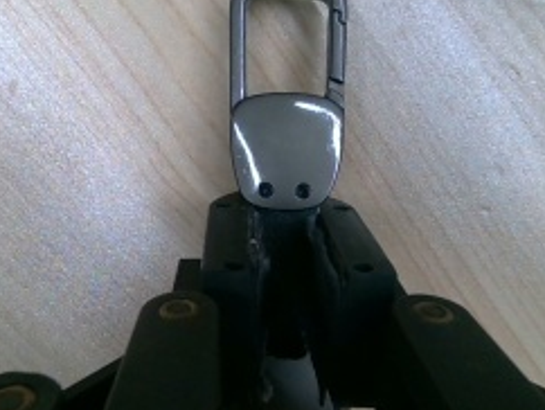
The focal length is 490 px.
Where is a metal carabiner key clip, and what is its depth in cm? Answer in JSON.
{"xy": [287, 122], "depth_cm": 8.2}
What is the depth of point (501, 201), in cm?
11.0
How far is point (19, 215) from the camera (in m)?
0.106
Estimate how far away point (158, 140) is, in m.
0.103
